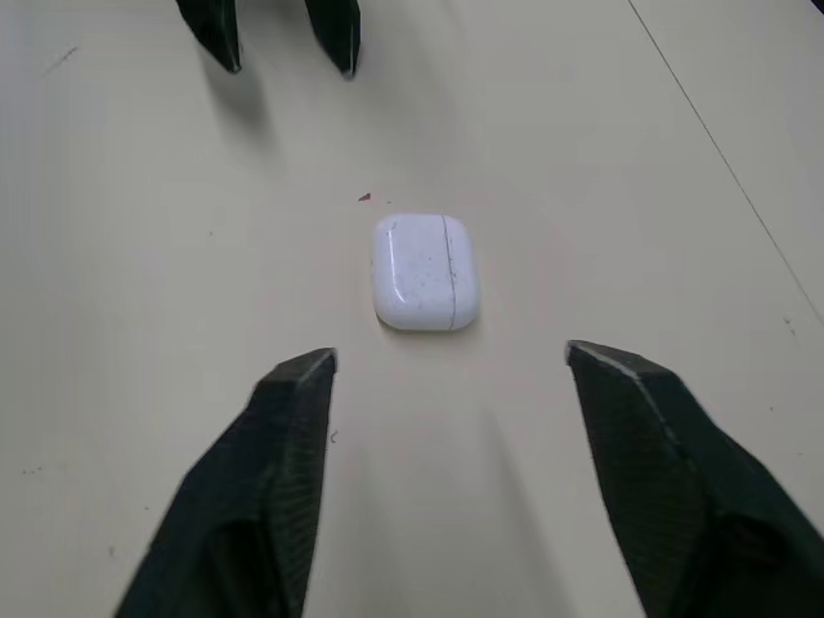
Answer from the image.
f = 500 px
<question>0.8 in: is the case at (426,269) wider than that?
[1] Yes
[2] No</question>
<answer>[1]</answer>
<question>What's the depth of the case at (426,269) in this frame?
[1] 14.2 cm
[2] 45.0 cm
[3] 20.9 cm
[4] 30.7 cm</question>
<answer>[3]</answer>
